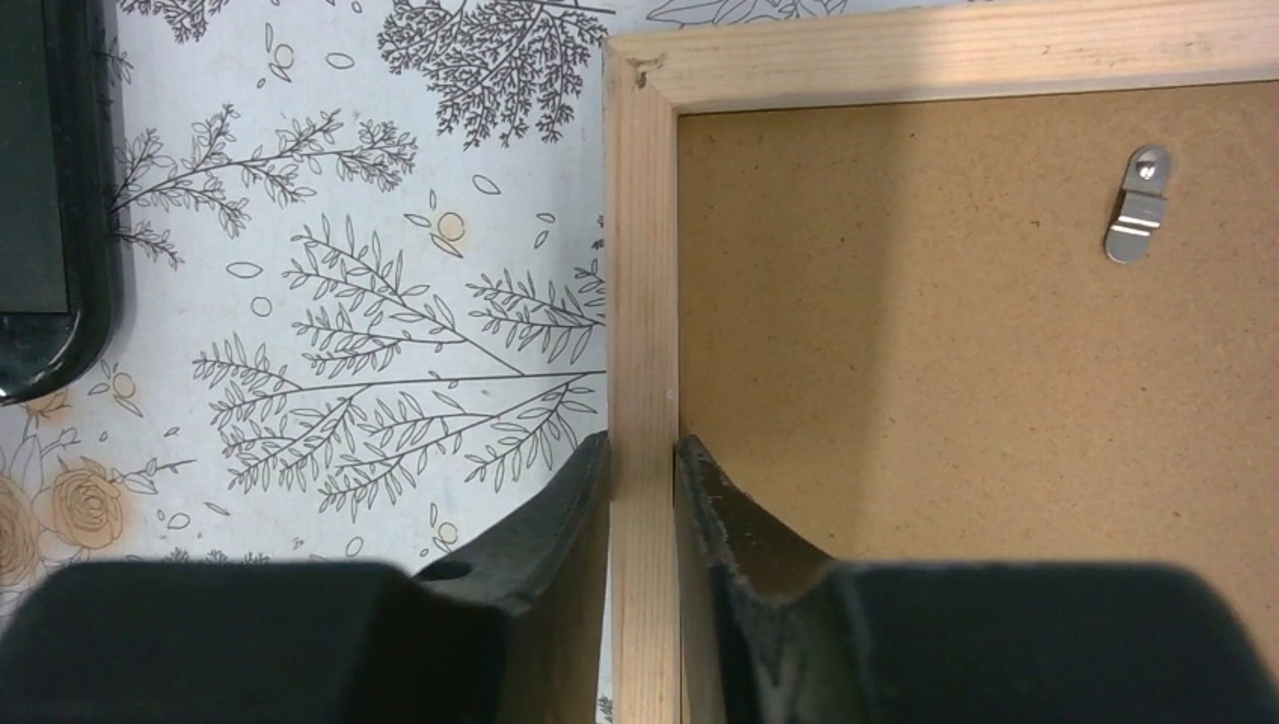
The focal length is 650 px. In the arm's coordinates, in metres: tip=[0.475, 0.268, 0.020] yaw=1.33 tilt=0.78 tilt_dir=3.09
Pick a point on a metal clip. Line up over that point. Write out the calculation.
Metal clip: at (1144, 204)
Spot straight below the gripper: (642, 449)
Offset right in the image ≈ 0.102 m
Offset up in the image ≈ 0.053 m
Image right, in the arm's axes = (cos(yaw), sin(yaw)) = (cos(1.33), sin(1.33)) = (0.238, 0.971)
Image up, in the arm's axes = (-sin(yaw), cos(yaw)) = (-0.971, 0.238)
Move = offset right * image right + offset up * image up = 0.102 * (0.238, 0.971) + 0.053 * (-0.971, 0.238) = (-0.027, 0.112) m
Target = tip + move = (0.475, 0.268) + (-0.027, 0.112) = (0.448, 0.380) m
Distance to move = sqrt((-0.027)^2 + 0.112^2) = 0.115 m
Lined up before the move (within 0.02 m)? 0.115 >= 0.02, so no
